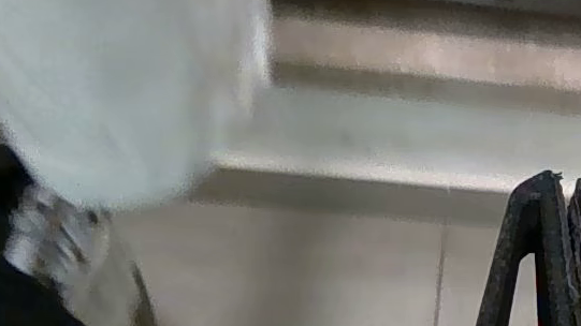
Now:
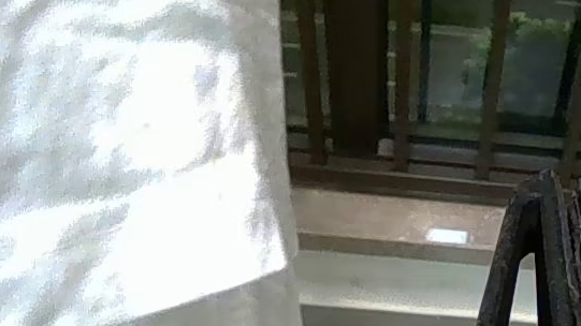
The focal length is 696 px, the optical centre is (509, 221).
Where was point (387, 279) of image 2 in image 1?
[386, 138]
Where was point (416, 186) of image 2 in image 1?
[421, 13]
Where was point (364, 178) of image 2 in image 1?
[357, 1]
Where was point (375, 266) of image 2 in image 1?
[372, 119]
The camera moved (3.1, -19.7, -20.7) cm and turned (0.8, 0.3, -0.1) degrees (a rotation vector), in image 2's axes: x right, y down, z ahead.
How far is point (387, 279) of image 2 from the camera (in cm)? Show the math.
Match in image 1: (386, 138)
Lens distortion: small
Without the rotation = (386, 138) rotated by (-0.8, -0.3, 0.1) degrees = (383, 148)
Disparity in y = 148 − 279 = -131 px
Pixels from centre = 148 − 221 = -73 px
Depth = (focal length × move down − pixels from centre × move ahead) ÷ disparity = (696 × (-19.7) − (-73) × (-20.7)) ÷ (-131) = (-13711.2 − 1511.1) ÷ (-131) = -15222.3 ÷ (-131) = 116.2 cm
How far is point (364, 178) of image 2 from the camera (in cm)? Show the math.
Match in image 1: (357, 1)
Lens distortion: small
Without the rotation = (357, 1) rotated by (-0.8, -0.3, 0.1) degrees = (354, 11)
Disparity in y = 11 − 178 = -167 px
Pixels from centre = 11 − 221 = -210 px
Depth = (focal length × move down − pixels from centre × move ahead) ÷ disparity = (696 × (-19.7) − (-210) × (-20.7)) ÷ (-167) = (-13711.2 − 4347) ÷ (-167) = -18058.2 ÷ (-167) = 108.1 cm
